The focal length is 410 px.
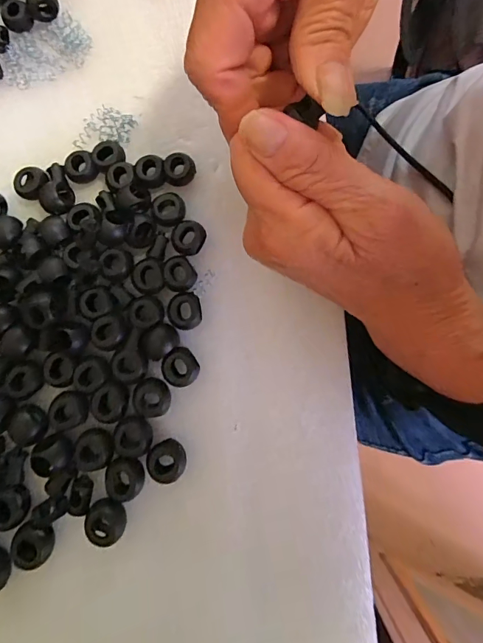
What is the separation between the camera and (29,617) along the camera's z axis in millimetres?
213

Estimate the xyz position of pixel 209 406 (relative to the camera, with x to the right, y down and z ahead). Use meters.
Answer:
(-0.017, 0.036, 0.220)

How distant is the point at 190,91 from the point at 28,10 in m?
0.108

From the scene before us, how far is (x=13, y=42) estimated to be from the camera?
0.657 feet

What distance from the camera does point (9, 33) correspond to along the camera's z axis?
0.200m

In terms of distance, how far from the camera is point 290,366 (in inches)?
8.74

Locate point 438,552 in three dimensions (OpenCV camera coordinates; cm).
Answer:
(39.7, 43.6, 102.9)

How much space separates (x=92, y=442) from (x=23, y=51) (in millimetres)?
215

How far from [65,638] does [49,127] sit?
239mm

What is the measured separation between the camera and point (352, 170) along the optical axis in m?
0.136

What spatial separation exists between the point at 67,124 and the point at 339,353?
0.623ft

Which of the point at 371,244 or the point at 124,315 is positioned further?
the point at 124,315

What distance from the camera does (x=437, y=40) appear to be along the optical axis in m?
0.485

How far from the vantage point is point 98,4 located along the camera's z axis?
205 millimetres

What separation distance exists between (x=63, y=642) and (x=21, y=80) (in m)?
0.274

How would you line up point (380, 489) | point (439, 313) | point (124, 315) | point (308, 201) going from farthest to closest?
point (380, 489) > point (124, 315) > point (439, 313) > point (308, 201)

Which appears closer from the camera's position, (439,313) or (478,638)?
(439,313)

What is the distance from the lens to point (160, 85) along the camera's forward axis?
21.0 cm

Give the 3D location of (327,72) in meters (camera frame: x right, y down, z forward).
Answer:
(0.029, -0.086, 0.126)

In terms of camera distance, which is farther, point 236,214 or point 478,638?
point 478,638

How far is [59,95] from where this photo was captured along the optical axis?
206mm

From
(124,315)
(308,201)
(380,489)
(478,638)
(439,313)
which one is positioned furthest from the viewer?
(380,489)

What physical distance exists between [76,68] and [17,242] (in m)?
0.107
